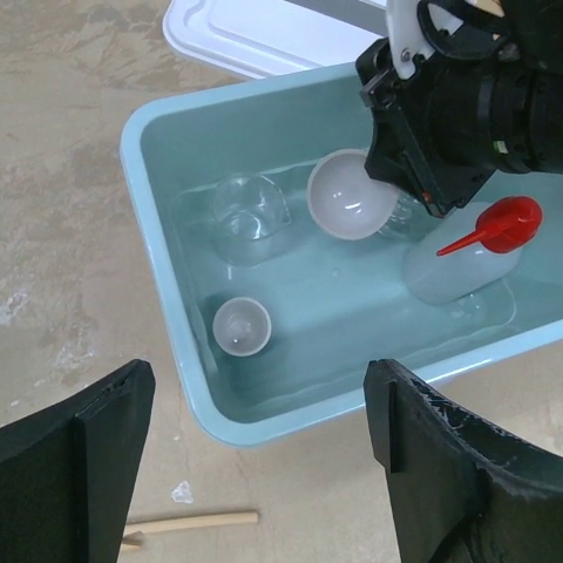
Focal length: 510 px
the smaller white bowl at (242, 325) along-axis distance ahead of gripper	0.16 m
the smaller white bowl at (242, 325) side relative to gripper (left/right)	left
